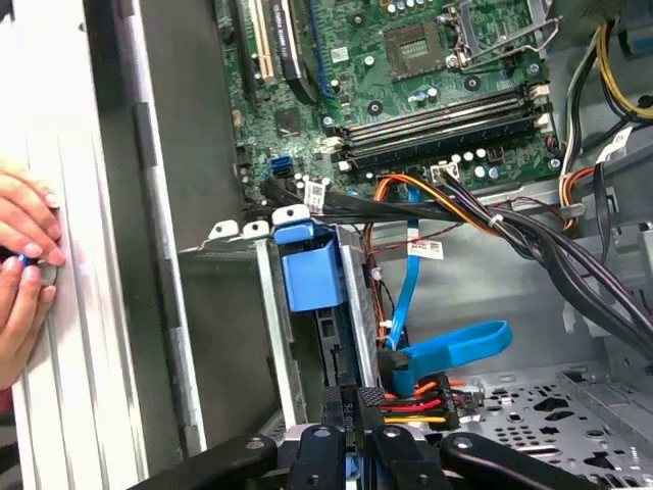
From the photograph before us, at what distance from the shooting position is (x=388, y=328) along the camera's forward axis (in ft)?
0.85

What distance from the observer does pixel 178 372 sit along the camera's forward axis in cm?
18.4

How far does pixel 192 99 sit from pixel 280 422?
0.732 ft

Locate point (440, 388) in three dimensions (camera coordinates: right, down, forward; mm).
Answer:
(51, 61, 178)

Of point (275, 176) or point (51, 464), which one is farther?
point (51, 464)

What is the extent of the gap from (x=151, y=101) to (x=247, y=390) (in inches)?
7.49

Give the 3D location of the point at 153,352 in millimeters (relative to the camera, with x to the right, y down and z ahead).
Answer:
(-77, 46, 182)

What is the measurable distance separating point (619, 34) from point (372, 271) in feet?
0.83

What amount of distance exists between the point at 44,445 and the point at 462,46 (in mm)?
534

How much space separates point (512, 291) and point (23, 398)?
0.48m

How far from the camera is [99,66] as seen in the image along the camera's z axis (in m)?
0.19

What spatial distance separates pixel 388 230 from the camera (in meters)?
0.33

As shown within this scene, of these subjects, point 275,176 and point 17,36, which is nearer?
point 275,176

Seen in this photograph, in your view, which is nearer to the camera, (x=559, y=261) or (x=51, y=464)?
(x=559, y=261)

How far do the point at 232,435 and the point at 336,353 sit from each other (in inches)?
4.04

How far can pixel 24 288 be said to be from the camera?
370 millimetres

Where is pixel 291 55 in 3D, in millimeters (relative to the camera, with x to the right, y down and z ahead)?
(-22, -129, 266)

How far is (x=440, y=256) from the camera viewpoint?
0.27 meters

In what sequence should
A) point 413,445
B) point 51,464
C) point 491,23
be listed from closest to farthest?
point 413,445
point 491,23
point 51,464

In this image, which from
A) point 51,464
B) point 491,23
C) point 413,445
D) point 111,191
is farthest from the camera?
point 51,464

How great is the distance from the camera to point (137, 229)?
18.5 cm

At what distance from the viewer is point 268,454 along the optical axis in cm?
10.5

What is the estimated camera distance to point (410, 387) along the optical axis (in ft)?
0.58
